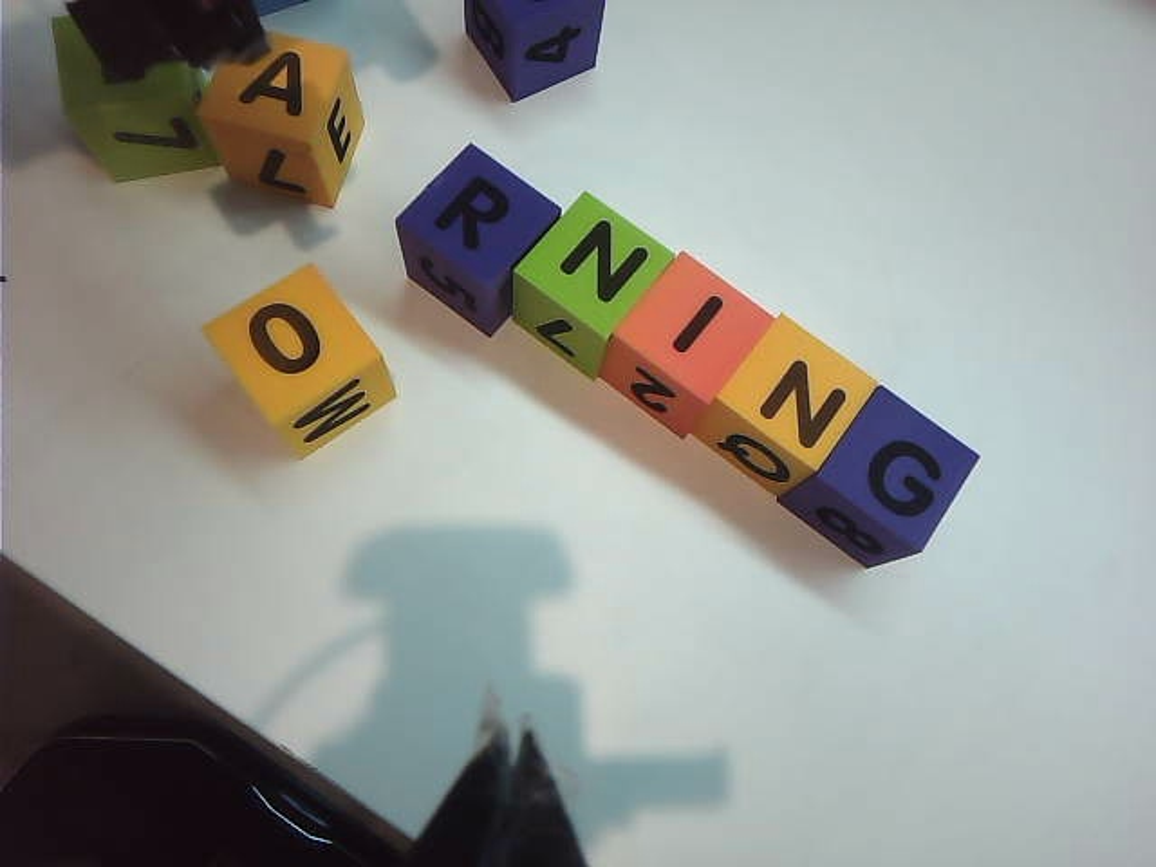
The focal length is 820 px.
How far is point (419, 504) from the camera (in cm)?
35.8
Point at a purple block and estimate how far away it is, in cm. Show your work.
Pixel: (880, 495)
Opposite edges: (836, 447), (937, 523)
Apparent span = √((937 − 836)² + (523 − 447)²) = 126 px
Real span ≈ 4.8 cm
Distance = focal length × real span ÷ apparent span = 820 × 4.8 ÷ 126 = 31.2 cm
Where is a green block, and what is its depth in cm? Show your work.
Pixel: (596, 262)
Opposite edges: (534, 247), (626, 311)
Apparent span = √((626 − 534)² + (311 − 247)²) = 112 px
Real span ≈ 4.5 cm
Distance = focal length × real span ÷ apparent span = 820 × 4.5 ÷ 112 = 32.9 cm
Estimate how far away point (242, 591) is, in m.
0.340
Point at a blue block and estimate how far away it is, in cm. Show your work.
Pixel: (535, 44)
Opposite edges: (481, 50), (596, 50)
Apparent span = 596 − 481 = 115 px
Real span ≈ 5.8 cm
Distance = focal length × real span ÷ apparent span = 820 × 5.8 ÷ 115 = 41.4 cm
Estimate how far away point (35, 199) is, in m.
0.378
